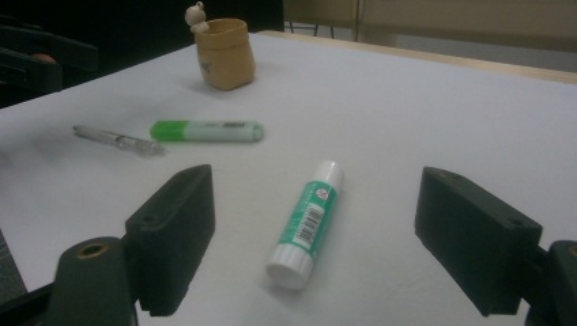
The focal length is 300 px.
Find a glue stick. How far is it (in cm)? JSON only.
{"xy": [308, 223], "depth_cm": 18.4}
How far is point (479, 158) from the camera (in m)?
0.258
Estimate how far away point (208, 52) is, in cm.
38.5
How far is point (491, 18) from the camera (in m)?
1.422
